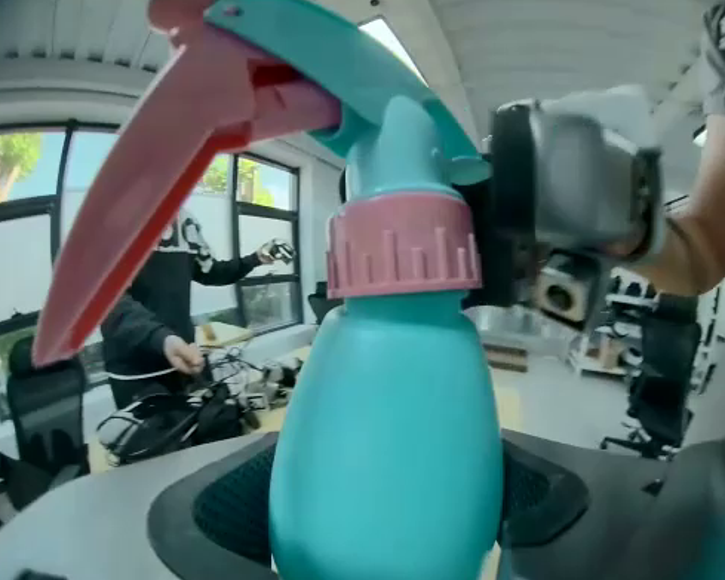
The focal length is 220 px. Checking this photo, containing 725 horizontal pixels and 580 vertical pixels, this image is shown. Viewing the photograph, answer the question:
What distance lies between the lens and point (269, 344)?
2420 millimetres

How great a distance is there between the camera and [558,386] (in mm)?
1766

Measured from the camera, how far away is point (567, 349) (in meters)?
2.255

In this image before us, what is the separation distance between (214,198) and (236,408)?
2436 mm

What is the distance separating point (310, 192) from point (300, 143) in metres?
0.623

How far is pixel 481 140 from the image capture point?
223.7 centimetres

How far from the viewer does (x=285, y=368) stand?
2.130 feet

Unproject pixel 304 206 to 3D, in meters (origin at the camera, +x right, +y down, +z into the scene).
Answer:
(-0.773, -1.127, 2.941)

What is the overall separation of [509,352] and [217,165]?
414.9cm

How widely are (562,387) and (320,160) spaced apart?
4.058m

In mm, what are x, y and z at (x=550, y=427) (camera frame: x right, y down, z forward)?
(1519, 1056, 1233)

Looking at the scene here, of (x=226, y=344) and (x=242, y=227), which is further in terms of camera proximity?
(x=242, y=227)

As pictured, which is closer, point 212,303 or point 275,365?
point 275,365

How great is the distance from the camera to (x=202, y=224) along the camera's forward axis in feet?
6.710

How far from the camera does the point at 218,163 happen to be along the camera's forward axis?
2097 mm

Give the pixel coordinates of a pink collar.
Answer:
(402, 249)

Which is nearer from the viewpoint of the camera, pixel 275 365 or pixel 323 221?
pixel 275 365

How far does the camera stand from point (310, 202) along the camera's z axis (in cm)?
287.2

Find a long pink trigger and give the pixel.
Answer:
[134,199]
